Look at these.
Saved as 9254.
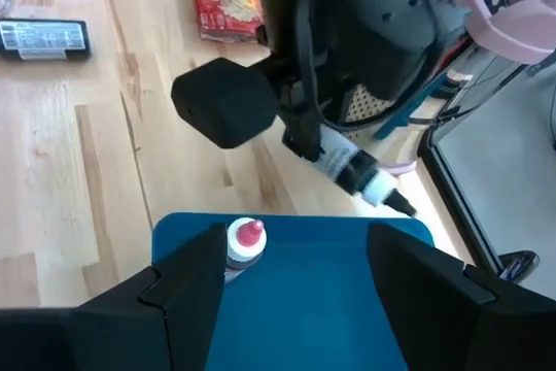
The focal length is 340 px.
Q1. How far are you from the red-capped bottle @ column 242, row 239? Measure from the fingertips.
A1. 4.4 inches

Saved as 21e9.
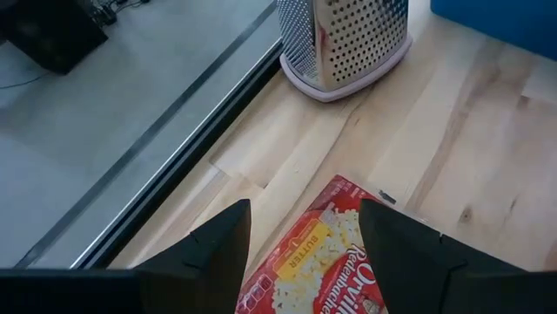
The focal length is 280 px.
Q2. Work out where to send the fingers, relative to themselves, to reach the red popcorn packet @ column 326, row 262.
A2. Right: 1.2 inches, down: 4.4 inches, forward: 4.1 inches

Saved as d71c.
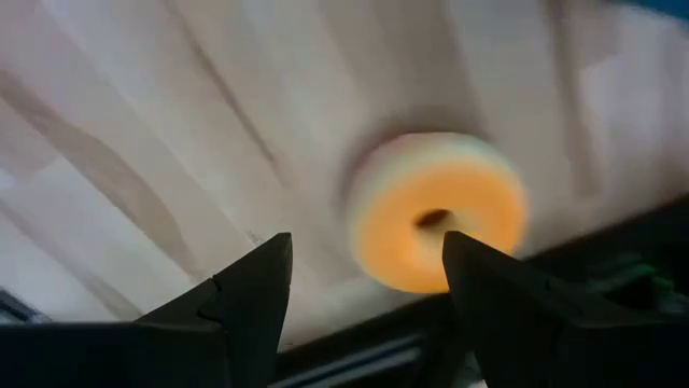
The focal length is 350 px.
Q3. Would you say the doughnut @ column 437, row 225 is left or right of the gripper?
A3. Right

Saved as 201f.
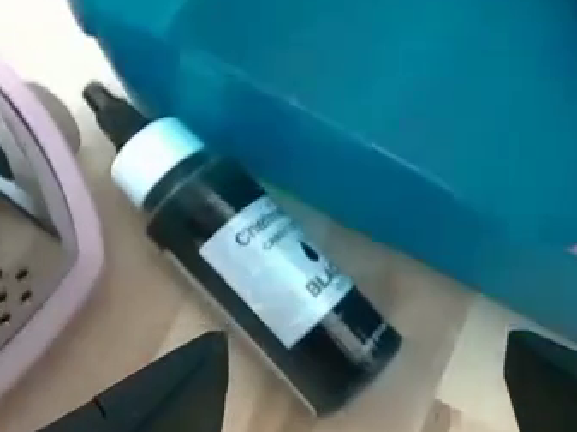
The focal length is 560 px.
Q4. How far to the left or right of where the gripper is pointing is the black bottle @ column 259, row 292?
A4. Left: 1.1 inches

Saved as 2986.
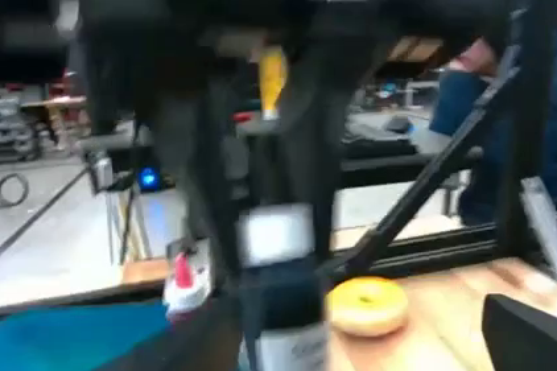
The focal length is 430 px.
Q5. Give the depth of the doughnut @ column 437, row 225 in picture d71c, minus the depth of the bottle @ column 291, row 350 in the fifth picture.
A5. 1.1 inches

